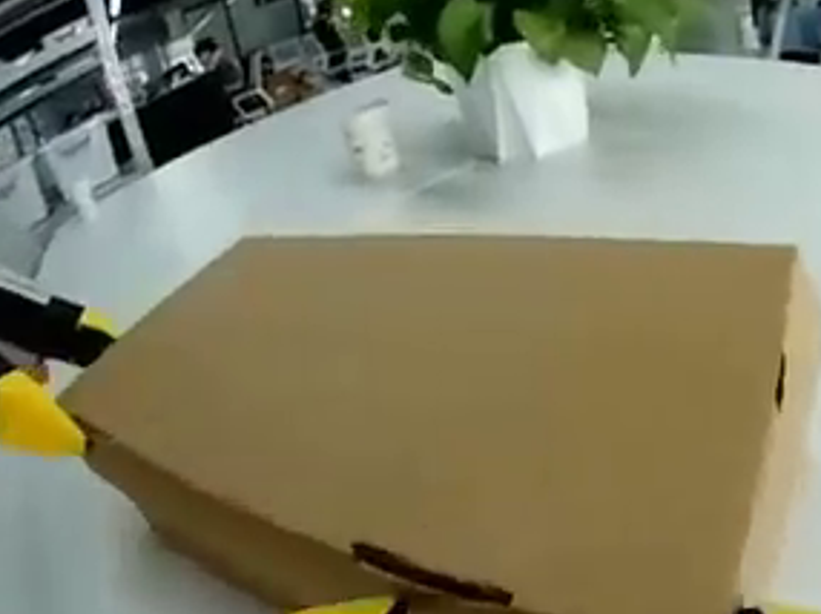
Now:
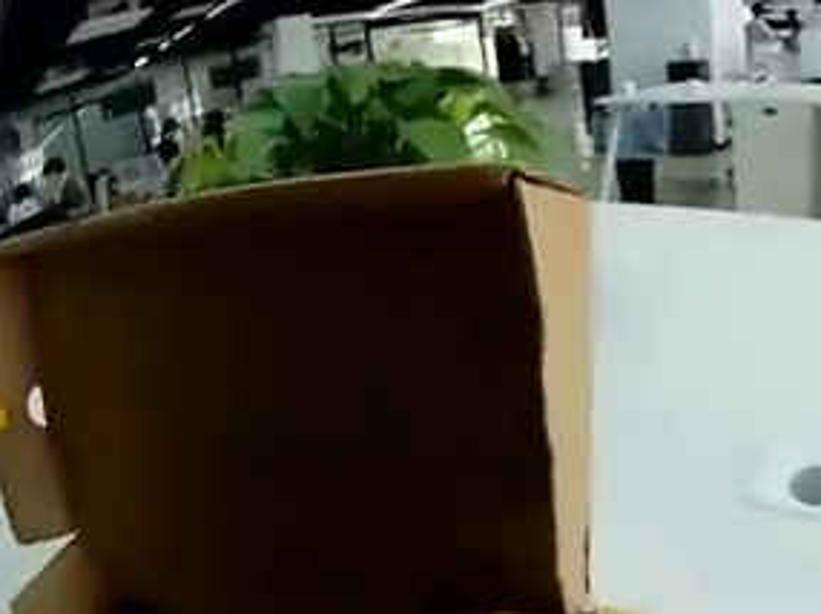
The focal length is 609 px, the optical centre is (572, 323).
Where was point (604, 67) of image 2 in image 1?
out of view
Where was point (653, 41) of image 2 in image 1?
out of view
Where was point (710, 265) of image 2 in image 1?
out of view
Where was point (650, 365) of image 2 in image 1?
[793, 179]
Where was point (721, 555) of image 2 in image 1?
out of view
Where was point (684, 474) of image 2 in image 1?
[817, 262]
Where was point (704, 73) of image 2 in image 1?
out of view
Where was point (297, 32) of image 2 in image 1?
out of view
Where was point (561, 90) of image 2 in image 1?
out of view
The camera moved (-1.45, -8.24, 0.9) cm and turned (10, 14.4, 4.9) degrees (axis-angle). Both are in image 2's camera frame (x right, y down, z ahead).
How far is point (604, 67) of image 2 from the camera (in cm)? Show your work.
In image 1: out of view, so can't triangulate
Depth ≈ 516.9 cm
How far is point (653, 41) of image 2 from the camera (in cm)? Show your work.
In image 1: out of view, so can't triangulate
Depth ≈ 483.2 cm
